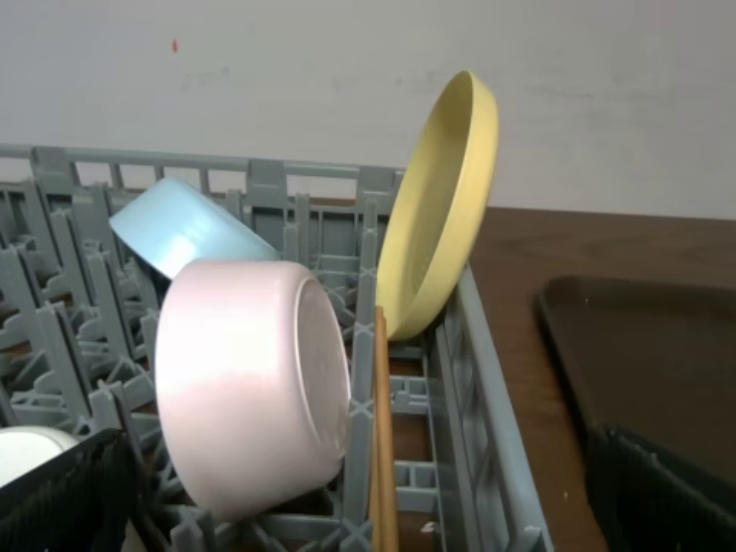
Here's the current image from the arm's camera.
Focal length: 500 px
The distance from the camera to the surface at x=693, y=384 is 14 inches.
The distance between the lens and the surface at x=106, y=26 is 20 inches.
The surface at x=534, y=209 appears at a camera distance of 24 inches.
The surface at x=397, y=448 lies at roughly 11 inches from the camera.
